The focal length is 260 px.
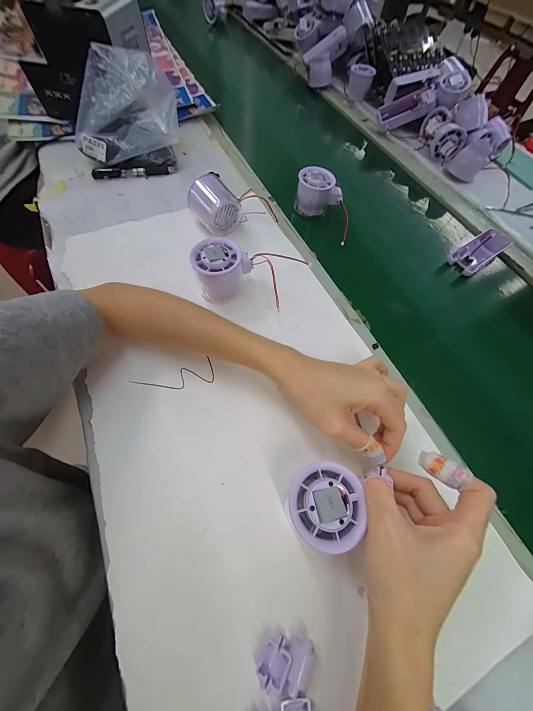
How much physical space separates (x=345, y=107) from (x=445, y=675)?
37.80 inches

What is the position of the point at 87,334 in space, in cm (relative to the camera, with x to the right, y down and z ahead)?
(-16.0, -1.9, 22.9)

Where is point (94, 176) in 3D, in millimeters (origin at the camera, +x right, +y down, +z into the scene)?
(-283, -295, 422)

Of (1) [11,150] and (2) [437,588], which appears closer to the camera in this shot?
(2) [437,588]

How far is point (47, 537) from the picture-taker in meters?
0.191

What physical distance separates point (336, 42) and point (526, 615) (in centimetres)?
102.9

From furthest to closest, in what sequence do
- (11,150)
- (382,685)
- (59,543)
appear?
(11,150)
(59,543)
(382,685)

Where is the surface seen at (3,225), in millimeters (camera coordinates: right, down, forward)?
(-716, -353, 697)

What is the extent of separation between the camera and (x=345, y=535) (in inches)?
7.27

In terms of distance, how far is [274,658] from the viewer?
183 millimetres

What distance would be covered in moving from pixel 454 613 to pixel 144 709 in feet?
0.783

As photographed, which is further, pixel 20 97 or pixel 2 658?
pixel 20 97

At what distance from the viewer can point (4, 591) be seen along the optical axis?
0.156 meters

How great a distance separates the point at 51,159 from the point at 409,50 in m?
0.779

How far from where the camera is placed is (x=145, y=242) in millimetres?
376

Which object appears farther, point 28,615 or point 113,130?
point 113,130

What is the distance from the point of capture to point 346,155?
0.778 meters

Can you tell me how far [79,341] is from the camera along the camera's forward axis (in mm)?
223

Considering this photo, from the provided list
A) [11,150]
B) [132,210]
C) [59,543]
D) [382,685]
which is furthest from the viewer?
[11,150]

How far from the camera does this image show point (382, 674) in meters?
0.145

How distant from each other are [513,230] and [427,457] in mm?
501

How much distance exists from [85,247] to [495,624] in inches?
23.30

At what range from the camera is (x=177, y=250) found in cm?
38.2
